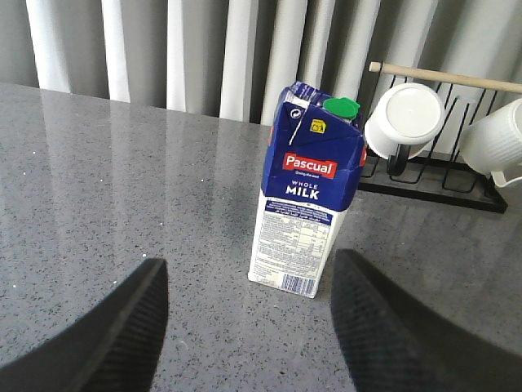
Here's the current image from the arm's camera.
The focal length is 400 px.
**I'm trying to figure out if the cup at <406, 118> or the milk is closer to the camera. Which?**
That's the milk.

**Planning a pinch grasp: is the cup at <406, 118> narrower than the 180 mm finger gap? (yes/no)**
Yes.

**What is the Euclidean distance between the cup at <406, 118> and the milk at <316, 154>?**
Best guess: 245 mm.

